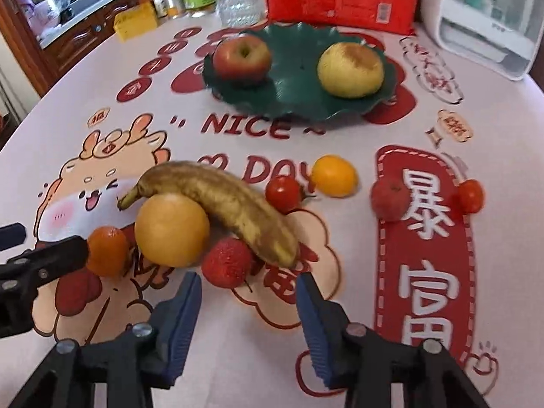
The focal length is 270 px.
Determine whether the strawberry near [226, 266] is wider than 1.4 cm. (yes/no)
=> Yes.
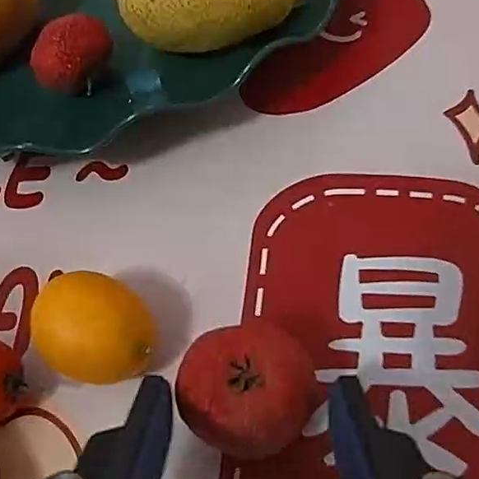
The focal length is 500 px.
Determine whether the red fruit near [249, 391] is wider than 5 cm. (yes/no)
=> No.
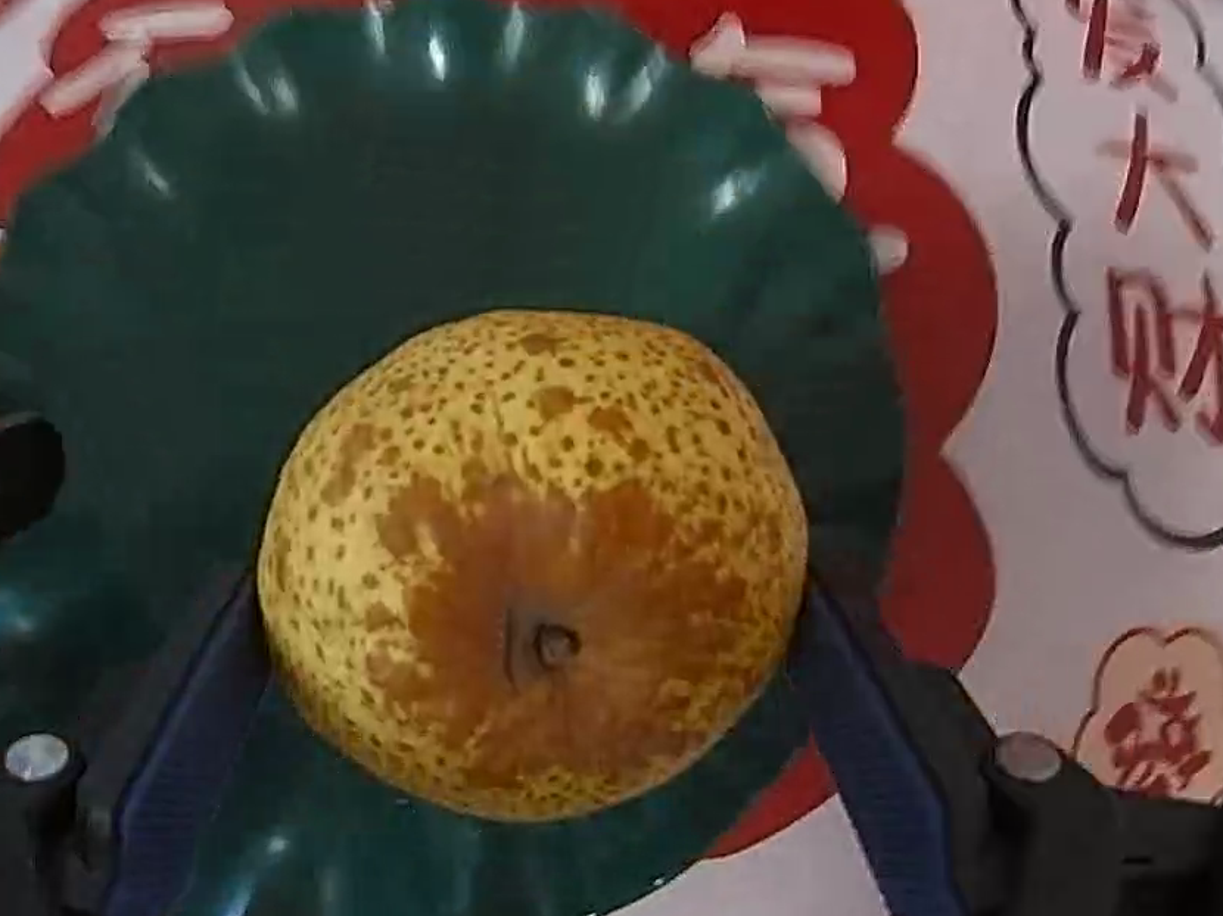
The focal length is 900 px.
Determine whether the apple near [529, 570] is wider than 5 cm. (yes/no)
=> Yes.
